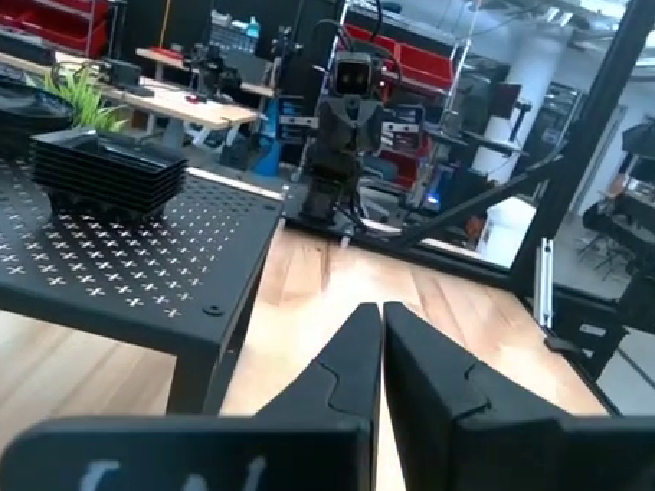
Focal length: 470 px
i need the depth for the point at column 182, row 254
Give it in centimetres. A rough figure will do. 25 cm
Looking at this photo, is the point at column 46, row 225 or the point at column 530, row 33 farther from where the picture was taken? the point at column 530, row 33
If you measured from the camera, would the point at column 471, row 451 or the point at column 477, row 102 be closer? the point at column 471, row 451
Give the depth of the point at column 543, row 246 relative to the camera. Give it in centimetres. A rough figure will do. 77 cm
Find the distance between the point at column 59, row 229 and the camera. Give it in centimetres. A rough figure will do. 23 cm
